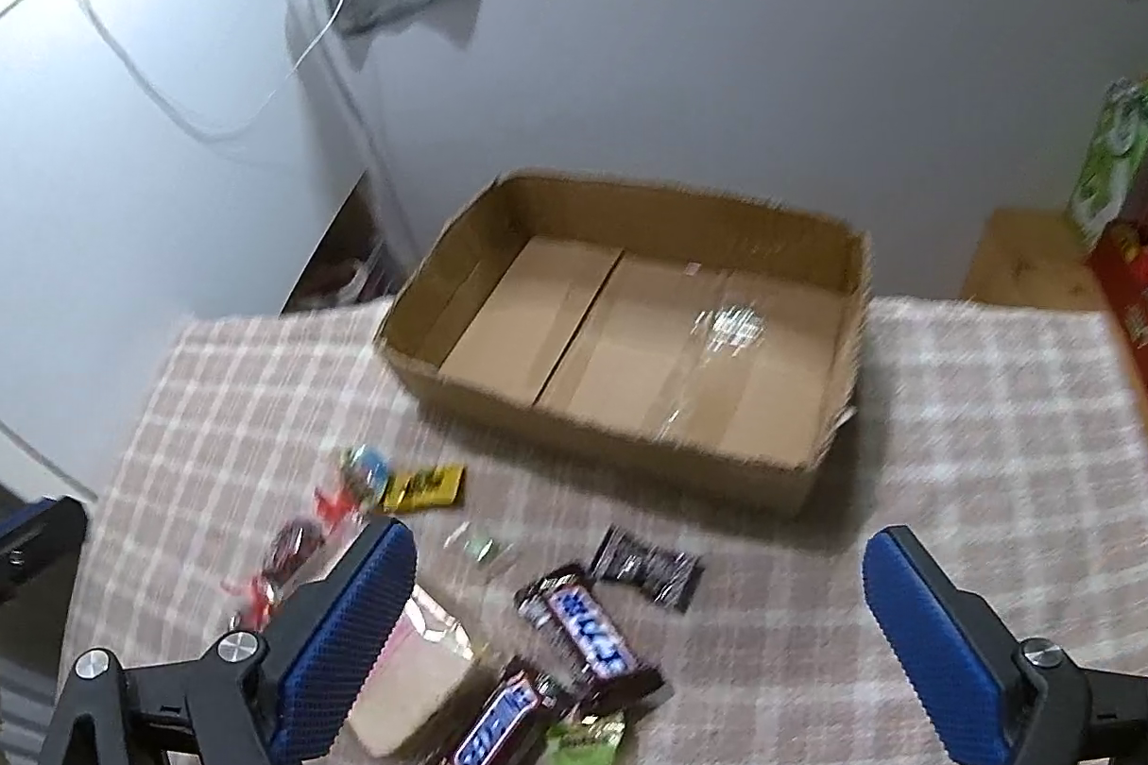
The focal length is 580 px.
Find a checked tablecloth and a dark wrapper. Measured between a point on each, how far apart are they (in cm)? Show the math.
Checked tablecloth: at (961, 430), depth ≈ 29.8 cm
Dark wrapper: at (646, 568), depth ≈ 27.4 cm
Difference in the image plane ≈ 19.3 cm
Depth difference = 29.8 - 27.4 = 2.4 cm
Straight-line distance = √(difference in the image plane² + depth difference²) = √(19.3² + 2.4²) = 19.4 cm
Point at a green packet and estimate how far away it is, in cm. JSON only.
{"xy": [590, 756], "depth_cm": 21.1}
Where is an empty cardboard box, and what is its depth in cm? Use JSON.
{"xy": [631, 334], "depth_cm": 36.6}
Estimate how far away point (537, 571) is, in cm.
28.9
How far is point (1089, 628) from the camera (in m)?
0.21
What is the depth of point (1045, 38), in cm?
50.8
